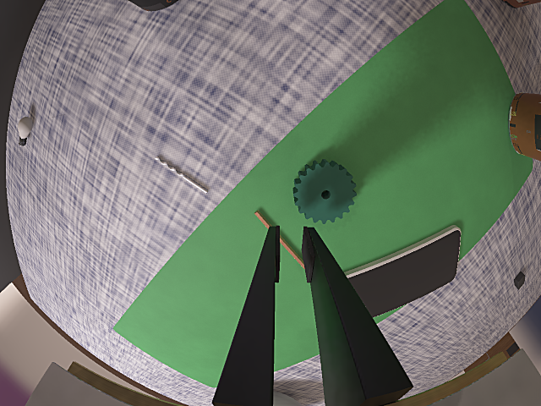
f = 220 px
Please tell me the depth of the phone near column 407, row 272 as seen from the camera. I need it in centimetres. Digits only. 16.9
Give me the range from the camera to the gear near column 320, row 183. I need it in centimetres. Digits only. 13.9
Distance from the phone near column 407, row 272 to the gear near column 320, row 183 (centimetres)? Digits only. 12.6
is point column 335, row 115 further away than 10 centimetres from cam yes
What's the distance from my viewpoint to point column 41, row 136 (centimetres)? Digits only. 14.5
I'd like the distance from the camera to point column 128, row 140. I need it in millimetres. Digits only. 147
